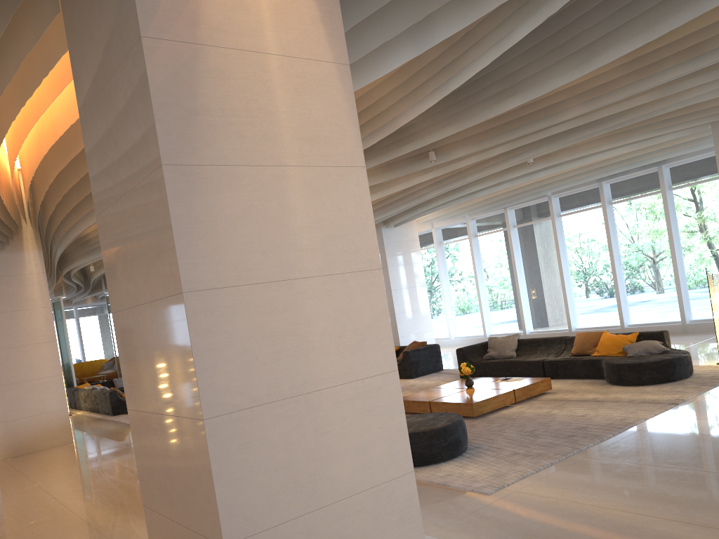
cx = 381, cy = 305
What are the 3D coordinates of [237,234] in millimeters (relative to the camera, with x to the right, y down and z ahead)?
(-741, -365, 3216)

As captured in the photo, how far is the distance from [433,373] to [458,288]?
5.75m

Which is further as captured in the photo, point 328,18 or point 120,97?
point 328,18

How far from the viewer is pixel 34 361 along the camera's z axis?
11049mm

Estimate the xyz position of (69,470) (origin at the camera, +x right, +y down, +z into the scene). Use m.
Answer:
(-4.39, 2.33, 8.77)

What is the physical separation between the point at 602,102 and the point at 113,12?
559 centimetres

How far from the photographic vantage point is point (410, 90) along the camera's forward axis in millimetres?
6111

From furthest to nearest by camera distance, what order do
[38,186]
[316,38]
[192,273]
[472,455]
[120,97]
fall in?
[38,186] → [472,455] → [316,38] → [120,97] → [192,273]

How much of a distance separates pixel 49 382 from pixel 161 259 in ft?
31.1

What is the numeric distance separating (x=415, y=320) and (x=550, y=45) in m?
11.2

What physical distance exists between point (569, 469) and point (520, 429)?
1587 mm

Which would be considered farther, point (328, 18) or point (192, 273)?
point (328, 18)

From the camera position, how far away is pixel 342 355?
3.55 metres

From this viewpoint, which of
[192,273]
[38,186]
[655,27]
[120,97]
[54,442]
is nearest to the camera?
[192,273]

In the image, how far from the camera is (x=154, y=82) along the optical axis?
9.90 feet

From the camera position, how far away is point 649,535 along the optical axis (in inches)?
151

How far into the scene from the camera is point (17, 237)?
11060 millimetres

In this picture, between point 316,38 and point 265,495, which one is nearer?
point 265,495

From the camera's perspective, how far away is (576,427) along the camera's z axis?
21.7 ft

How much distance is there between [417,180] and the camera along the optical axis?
1038 centimetres

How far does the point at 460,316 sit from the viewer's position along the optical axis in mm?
18148

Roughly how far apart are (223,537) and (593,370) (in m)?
7.31

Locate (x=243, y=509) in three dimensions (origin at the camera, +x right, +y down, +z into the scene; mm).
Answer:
(-683, 1019, 3102)
